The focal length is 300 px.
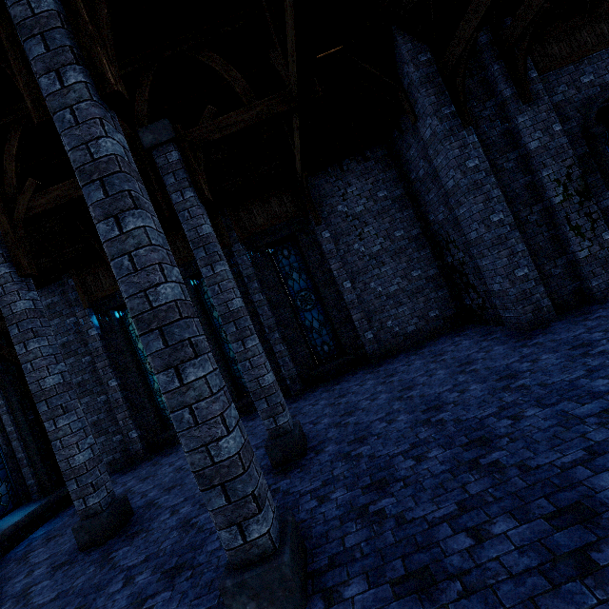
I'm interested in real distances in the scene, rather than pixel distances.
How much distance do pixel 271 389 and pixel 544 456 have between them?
13.9ft

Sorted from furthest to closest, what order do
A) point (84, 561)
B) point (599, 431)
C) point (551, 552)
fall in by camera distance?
1. point (84, 561)
2. point (599, 431)
3. point (551, 552)

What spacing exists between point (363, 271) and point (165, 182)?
22.7ft

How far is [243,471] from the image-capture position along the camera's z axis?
9.77 ft

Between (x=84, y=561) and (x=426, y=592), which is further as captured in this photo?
(x=84, y=561)

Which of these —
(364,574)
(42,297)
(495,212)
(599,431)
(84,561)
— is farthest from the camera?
(42,297)

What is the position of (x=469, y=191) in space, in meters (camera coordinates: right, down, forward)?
(4.13, -2.82, 7.62)

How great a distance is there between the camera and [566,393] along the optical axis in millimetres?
4434

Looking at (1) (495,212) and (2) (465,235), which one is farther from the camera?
(2) (465,235)

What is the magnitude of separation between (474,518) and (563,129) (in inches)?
382

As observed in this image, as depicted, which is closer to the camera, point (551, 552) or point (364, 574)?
point (551, 552)

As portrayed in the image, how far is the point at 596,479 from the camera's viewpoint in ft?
9.57

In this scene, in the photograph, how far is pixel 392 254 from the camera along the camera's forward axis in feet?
35.7

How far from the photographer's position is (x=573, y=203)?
24.9 feet

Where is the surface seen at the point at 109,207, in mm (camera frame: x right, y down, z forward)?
(-1958, -972, 3064)

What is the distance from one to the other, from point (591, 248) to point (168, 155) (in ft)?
33.1

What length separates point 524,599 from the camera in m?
2.22

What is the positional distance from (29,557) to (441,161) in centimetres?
1341

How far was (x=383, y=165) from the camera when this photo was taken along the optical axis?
10984 mm

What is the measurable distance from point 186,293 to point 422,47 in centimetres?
888

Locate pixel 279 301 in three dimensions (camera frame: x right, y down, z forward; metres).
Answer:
(-0.92, -0.12, 11.07)

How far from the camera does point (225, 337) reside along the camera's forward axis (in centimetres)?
1128

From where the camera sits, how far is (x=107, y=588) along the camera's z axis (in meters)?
4.39
